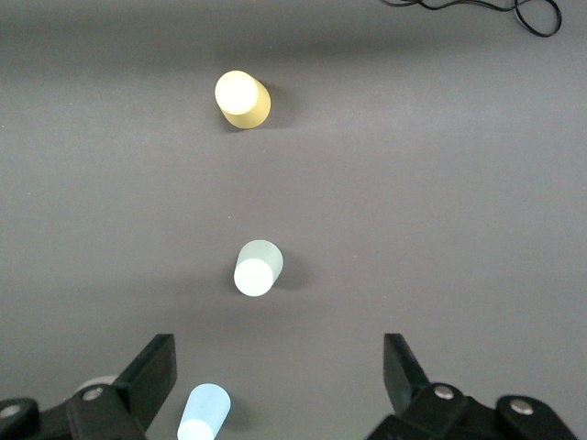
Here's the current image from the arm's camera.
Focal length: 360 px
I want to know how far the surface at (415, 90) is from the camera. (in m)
Roughly 0.545 m from the viewpoint.

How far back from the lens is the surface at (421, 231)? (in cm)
It's roughly 57.8 cm from the lens.

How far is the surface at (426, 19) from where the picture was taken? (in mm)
It's roughly 529 mm from the lens.

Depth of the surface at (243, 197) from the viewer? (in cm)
57.5 cm or so.

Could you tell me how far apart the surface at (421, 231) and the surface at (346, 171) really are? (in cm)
Somewhere around 15.7 cm.

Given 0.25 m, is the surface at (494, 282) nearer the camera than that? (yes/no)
no

